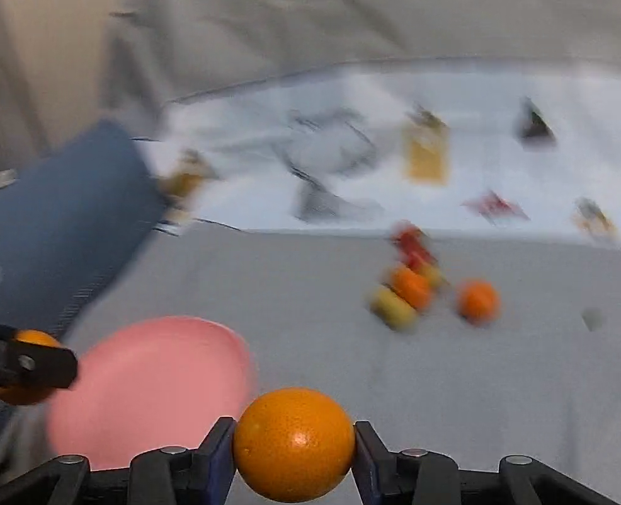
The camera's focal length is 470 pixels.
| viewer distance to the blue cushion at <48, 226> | 49.9 cm |
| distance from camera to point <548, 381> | 35.9 cm |
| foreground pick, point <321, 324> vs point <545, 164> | point <321, 324> |
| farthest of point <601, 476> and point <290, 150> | point <290, 150> |
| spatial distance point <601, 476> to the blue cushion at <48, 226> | 60.6 cm |
